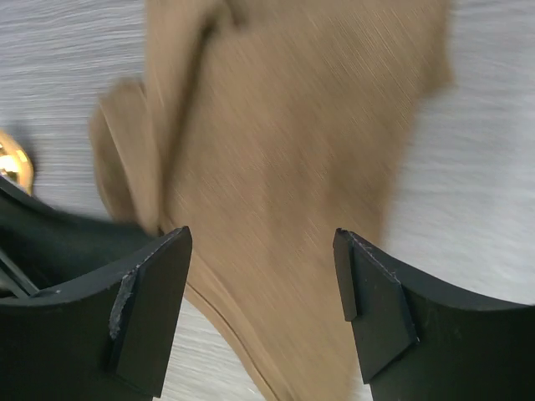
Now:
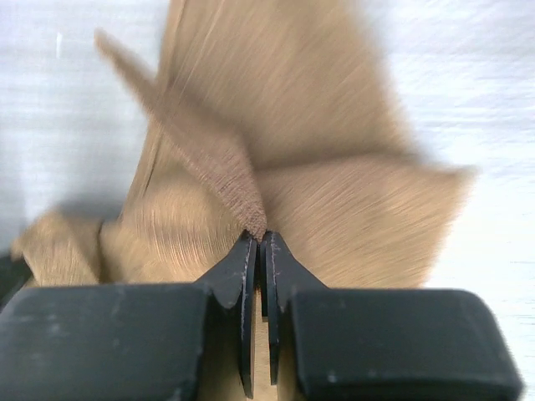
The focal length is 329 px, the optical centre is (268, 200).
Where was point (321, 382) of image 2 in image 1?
on the gripper
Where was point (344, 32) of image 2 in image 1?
out of view
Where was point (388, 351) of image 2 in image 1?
on the gripper
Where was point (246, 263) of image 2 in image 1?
on the gripper
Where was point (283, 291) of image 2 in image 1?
on the gripper
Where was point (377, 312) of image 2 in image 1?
on the gripper
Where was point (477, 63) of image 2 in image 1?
out of view
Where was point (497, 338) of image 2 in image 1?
on the gripper
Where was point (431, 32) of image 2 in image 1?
out of view
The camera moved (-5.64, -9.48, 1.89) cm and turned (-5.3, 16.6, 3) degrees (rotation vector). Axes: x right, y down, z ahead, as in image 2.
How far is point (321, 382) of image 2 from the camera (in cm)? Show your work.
Match in image 1: it moves with the camera, so can't triangulate
Depth ≈ 3.1 cm
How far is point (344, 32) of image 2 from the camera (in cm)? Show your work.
Match in image 1: out of view, so can't triangulate
Depth ≈ 16.9 cm
